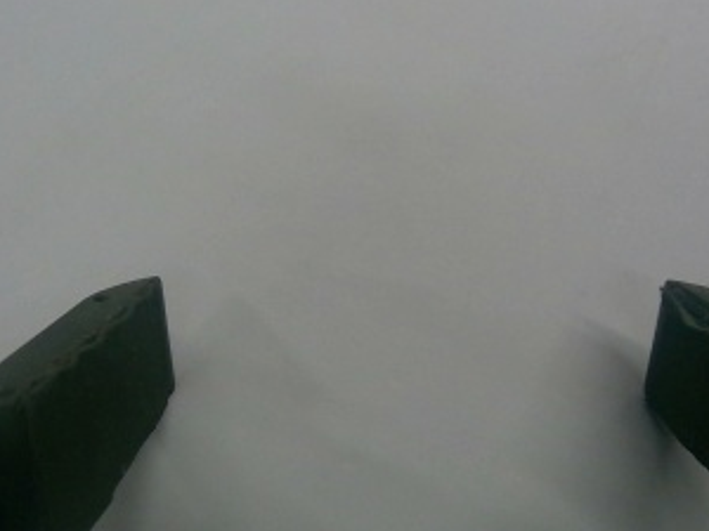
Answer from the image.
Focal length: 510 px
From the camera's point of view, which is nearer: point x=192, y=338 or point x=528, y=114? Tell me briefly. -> The closer one is point x=192, y=338.
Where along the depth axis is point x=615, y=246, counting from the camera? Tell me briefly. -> Approximately 11.4 centimeters.
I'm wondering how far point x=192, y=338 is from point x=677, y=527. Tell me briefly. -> 9.4 centimeters or so.
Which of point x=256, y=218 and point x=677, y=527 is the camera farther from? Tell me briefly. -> Probably point x=256, y=218.
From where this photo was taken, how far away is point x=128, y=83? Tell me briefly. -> 13.5 centimeters from the camera.
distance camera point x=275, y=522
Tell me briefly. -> 8.7 centimeters or so.
